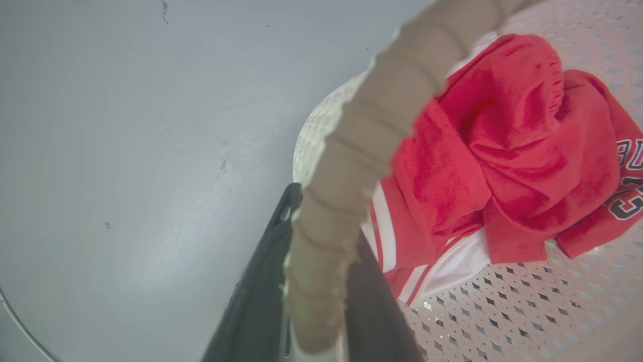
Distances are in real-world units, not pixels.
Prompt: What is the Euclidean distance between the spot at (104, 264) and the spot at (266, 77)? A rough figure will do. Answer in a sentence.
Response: Going straight from the spot at (104, 264) to the spot at (266, 77) covers 44cm.

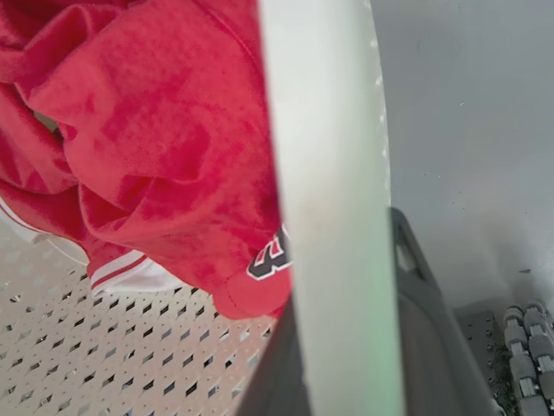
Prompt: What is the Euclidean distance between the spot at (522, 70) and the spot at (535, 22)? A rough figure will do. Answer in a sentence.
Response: Going straight from the spot at (522, 70) to the spot at (535, 22) covers 5cm.

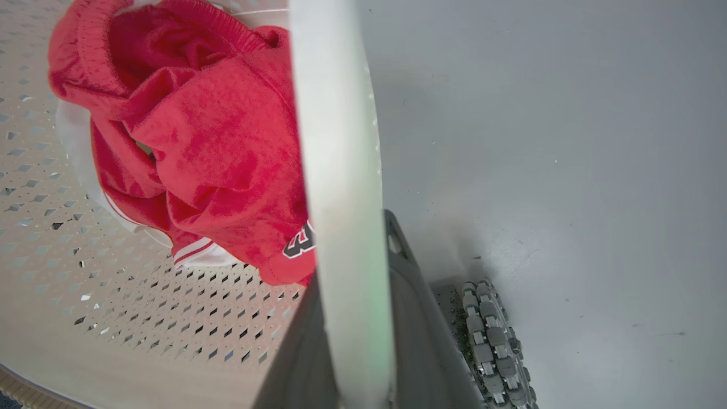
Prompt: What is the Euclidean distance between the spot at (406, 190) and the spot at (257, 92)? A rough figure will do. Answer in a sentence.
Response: Going straight from the spot at (406, 190) to the spot at (257, 92) covers 34cm.

